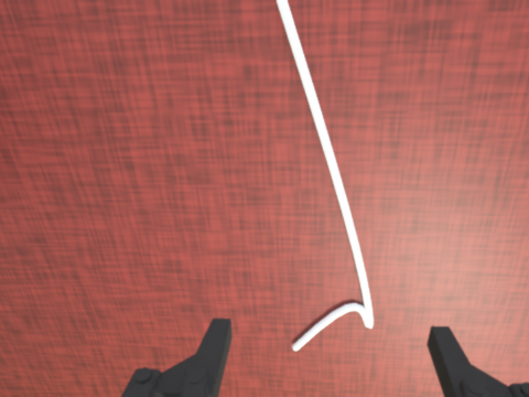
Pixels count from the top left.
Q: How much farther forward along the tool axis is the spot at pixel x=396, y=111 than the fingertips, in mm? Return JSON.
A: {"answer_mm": 151}
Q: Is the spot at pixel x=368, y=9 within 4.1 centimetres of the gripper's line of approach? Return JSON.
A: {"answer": false}
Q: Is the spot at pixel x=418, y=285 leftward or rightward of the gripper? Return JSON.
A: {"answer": "right"}
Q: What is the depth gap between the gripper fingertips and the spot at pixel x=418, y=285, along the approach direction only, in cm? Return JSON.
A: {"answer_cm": 15.1}
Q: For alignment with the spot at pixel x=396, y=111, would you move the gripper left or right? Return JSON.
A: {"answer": "right"}
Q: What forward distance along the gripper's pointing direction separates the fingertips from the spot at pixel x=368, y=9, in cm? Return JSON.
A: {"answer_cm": 15.1}
